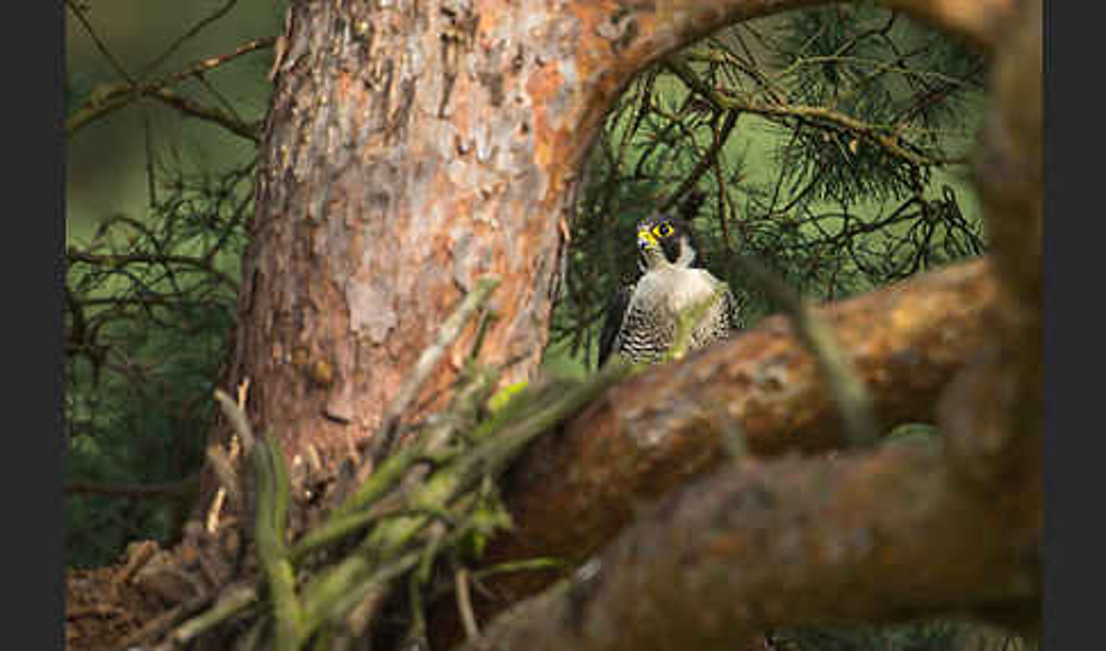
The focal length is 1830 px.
Let me know whether the thick branch at 733,399 exceeds 0.3 meters in width. True or false? False.
Report the depth value at the thick branch at 733,399. Answer in meters. 2.3
